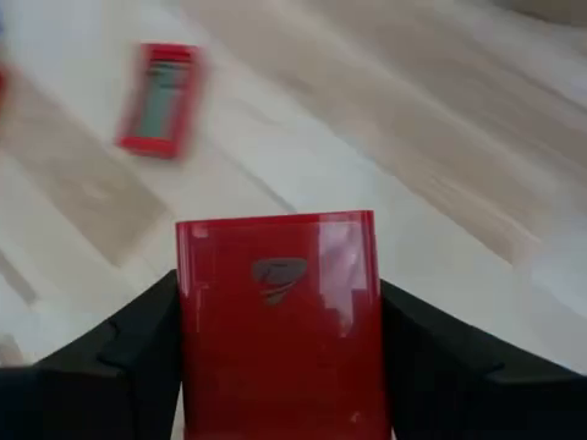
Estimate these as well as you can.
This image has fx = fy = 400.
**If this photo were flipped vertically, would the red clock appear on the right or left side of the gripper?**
left

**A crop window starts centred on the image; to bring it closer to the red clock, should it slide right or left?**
left

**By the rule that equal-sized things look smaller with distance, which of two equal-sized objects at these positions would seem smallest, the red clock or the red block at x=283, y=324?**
the red clock

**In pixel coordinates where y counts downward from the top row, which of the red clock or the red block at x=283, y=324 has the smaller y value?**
the red clock

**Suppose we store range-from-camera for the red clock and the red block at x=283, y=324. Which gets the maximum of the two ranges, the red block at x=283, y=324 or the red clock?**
the red clock

